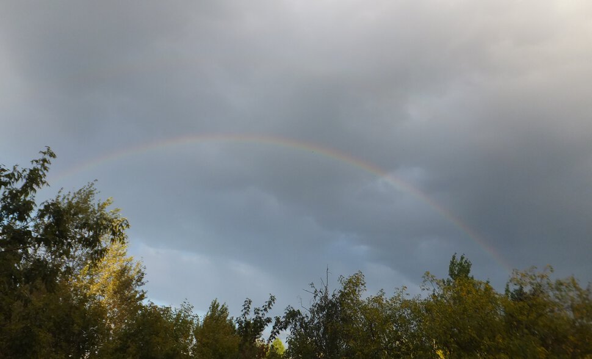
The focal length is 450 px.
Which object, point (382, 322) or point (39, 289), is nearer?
point (39, 289)

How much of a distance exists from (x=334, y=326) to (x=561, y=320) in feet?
51.7

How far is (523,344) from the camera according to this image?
13.1m

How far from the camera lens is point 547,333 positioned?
13.6 meters

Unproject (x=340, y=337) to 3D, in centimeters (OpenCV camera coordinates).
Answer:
(270, 967, 2727)

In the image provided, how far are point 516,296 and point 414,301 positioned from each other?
15.5 feet

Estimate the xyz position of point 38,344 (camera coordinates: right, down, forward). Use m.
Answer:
(-10.40, 6.65, 18.05)

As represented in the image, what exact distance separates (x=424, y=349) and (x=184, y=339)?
640 inches

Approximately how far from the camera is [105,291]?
129 feet

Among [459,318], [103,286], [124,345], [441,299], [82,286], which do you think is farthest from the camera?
[103,286]

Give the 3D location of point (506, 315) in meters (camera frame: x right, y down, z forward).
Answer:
(7.46, 4.81, 15.80)

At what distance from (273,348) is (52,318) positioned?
16445 millimetres

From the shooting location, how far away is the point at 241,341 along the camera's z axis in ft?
105

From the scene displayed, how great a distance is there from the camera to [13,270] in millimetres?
12641

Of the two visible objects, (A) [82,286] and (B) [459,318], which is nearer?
(B) [459,318]

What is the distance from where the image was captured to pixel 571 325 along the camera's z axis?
13.2m

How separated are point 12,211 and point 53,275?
2306mm

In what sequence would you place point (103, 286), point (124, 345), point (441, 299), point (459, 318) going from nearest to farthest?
point (459, 318), point (441, 299), point (124, 345), point (103, 286)

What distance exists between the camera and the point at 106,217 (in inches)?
626

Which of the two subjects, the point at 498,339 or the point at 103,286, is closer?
the point at 498,339

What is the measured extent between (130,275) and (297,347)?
28.1 m

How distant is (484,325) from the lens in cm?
1622

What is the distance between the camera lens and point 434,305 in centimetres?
1970
